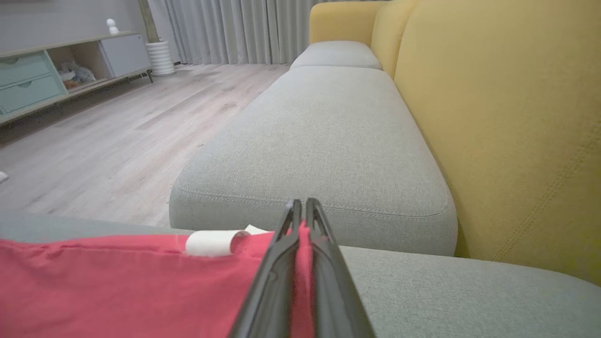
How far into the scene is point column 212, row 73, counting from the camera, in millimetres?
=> Roughly 2781 mm
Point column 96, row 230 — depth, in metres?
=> Roughly 0.314 m
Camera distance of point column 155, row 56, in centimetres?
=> Roughly 260.2 cm
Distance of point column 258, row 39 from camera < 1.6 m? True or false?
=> False
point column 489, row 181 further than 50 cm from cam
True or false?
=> False
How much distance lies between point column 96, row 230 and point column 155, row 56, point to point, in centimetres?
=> Roughly 310.8 cm
